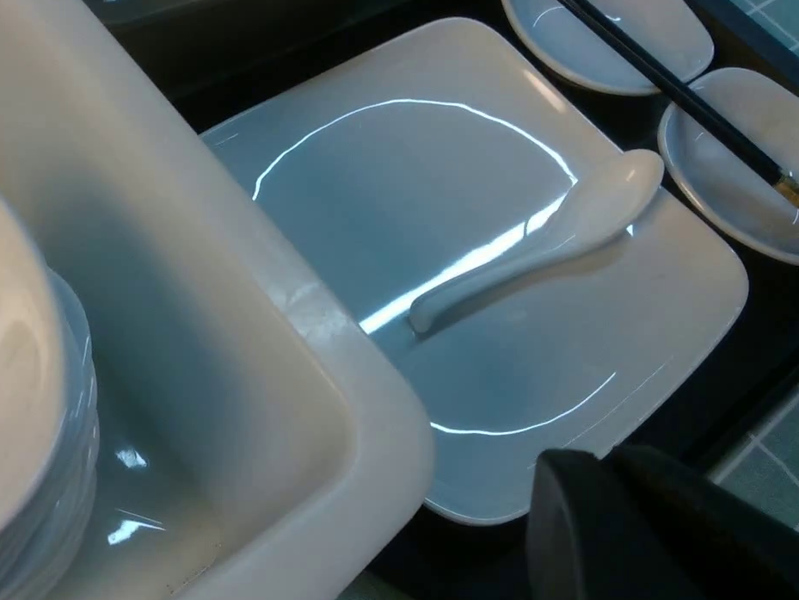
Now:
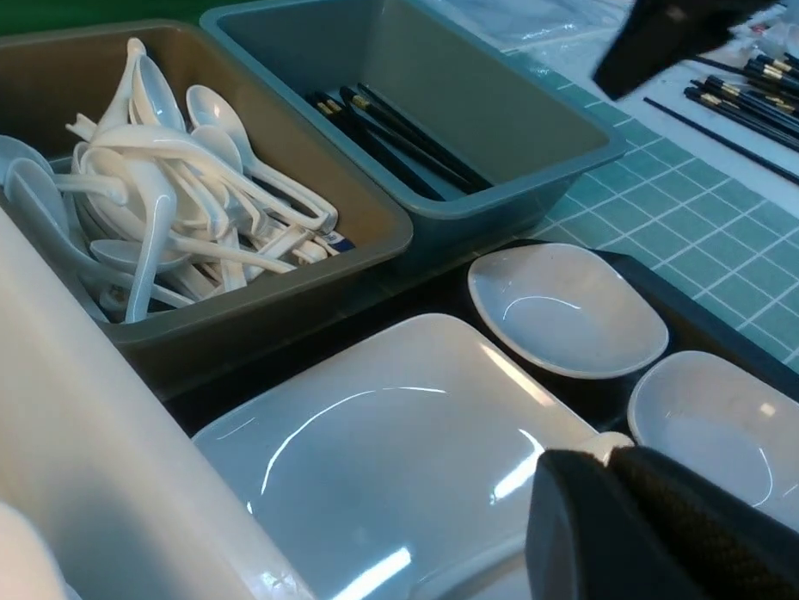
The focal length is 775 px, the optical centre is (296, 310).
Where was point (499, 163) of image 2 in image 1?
out of view
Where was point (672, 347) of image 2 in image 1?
[715, 63]
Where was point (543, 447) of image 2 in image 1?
[569, 168]
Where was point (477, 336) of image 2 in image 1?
[504, 44]
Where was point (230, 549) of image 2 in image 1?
[228, 233]
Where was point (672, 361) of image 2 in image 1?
[713, 78]
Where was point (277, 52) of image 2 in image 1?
out of view
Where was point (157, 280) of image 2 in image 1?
out of view
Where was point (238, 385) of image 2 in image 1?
[235, 94]
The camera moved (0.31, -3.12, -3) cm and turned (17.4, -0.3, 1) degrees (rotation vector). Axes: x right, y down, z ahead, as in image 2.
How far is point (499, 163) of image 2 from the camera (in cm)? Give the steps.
Match in image 1: out of view, so can't triangulate
Depth ≈ 68.5 cm
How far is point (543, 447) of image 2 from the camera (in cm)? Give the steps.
Match in image 1: (569, 168)
Lens distortion: small
With the camera's turn undone = (569, 168) rotated by (-17.4, 0.3, -1) degrees = (570, 401)
Disparity in y = 401 − 447 = -46 px
Pixels from centre = 401 − 310 = 91 px
Depth = (focal length × move down − pixels from centre × move ahead) / disparity = (775 × (-3.12) − 91 × (-3)) / (-46) = (-2418 − (-273)) / (-46) = -2145 / (-46) = 46.6 cm
